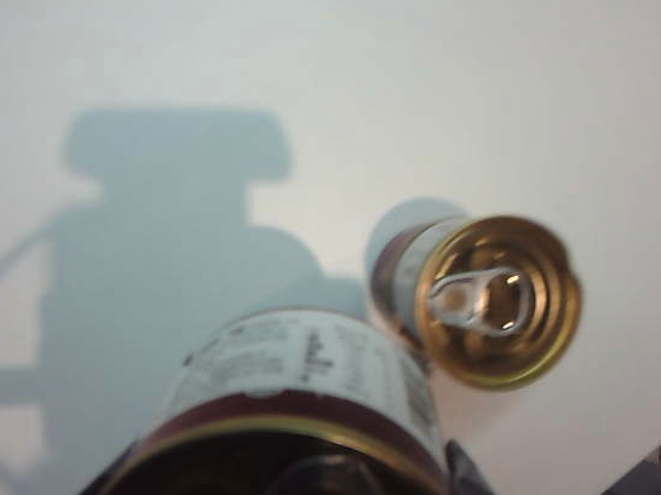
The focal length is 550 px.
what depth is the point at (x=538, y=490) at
about 247 mm

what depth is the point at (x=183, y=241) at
about 225 mm

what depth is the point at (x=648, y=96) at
about 251 mm

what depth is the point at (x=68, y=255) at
about 220 mm

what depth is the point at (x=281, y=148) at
about 230 mm

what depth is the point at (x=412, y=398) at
about 97 mm

